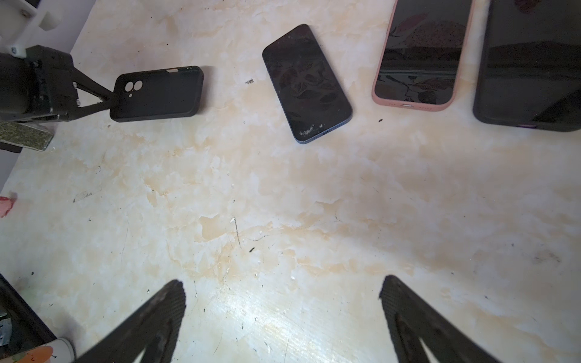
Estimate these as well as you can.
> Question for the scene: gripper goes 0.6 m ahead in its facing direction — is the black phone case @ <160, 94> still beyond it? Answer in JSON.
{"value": false}
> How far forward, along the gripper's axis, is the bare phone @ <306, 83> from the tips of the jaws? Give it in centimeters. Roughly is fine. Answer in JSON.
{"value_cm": 20}
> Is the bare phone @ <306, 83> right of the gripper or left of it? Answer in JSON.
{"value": "right"}
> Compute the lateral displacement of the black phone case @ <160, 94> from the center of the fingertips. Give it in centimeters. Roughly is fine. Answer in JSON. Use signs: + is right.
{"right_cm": -18}
